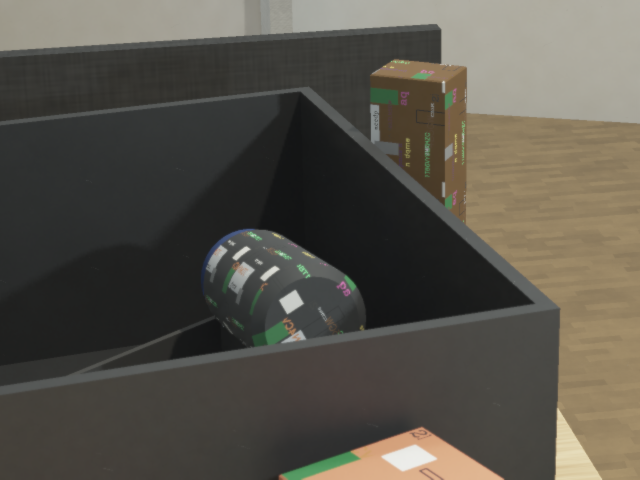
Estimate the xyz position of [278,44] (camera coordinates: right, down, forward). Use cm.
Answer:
(-3.3, -15.7, 138.1)

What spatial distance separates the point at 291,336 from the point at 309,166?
10.14 inches

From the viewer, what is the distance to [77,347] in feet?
3.84

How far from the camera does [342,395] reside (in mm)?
789

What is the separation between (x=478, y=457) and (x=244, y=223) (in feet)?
1.29

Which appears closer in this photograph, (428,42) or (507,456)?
(507,456)

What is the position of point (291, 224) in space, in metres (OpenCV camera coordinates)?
(-0.020, -0.011, 1.186)

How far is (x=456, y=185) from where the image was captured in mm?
1078

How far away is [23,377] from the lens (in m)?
1.14

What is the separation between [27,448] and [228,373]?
0.307 ft

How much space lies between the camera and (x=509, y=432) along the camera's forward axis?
0.82 metres

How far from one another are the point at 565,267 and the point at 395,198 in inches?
92.66

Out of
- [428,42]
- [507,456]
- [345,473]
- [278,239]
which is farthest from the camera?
[428,42]

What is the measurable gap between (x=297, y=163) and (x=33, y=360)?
22.2 centimetres

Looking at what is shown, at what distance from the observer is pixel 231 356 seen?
0.77 meters

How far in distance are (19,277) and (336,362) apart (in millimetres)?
414

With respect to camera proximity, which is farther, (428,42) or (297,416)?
(428,42)

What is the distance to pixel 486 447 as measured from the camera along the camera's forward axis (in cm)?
82.2

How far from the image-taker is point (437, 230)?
93.1 centimetres

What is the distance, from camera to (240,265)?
0.97 metres

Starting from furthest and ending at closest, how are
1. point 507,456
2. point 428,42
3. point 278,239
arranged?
1. point 428,42
2. point 278,239
3. point 507,456

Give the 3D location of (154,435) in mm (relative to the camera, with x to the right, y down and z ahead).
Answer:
(-74, 87, 766)
